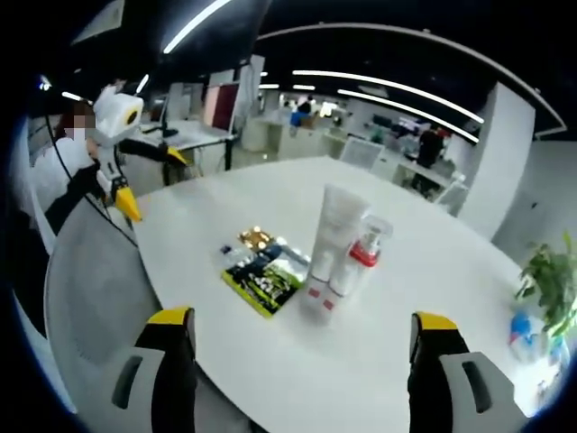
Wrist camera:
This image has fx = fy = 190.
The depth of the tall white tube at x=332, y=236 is twenty-four centimetres.
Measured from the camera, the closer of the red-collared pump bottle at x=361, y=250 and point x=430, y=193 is the red-collared pump bottle at x=361, y=250.
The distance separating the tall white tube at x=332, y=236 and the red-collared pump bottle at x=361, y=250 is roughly four centimetres.
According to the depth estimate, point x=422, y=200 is ninety-one centimetres from the camera.
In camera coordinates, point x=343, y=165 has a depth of one hundred twelve centimetres.
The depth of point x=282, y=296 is thirty centimetres.
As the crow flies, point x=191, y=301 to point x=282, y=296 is fifteen centimetres.
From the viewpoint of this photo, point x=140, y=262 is twenty-nine centimetres away.
